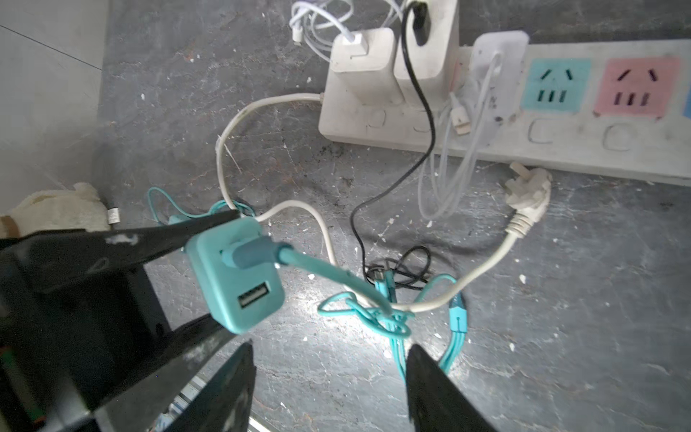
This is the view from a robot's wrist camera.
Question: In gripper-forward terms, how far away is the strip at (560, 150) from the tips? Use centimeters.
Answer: about 11.4 centimeters

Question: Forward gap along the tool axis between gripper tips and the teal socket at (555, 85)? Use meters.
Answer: about 0.134 meters

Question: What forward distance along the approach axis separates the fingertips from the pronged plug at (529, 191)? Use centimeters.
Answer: about 12.2 centimeters

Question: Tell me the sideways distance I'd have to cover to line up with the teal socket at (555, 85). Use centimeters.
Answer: right by 15.9 centimeters

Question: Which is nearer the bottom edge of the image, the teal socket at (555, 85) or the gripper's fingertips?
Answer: the gripper's fingertips

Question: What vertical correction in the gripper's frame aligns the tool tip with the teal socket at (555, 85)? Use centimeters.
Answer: up by 8.9 centimeters

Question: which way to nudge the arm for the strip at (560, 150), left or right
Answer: right

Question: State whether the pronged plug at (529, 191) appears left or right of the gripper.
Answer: right

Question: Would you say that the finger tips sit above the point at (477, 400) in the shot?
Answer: yes

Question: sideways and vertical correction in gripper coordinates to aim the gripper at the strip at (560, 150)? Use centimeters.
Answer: right by 16.2 centimeters, up by 5.0 centimeters

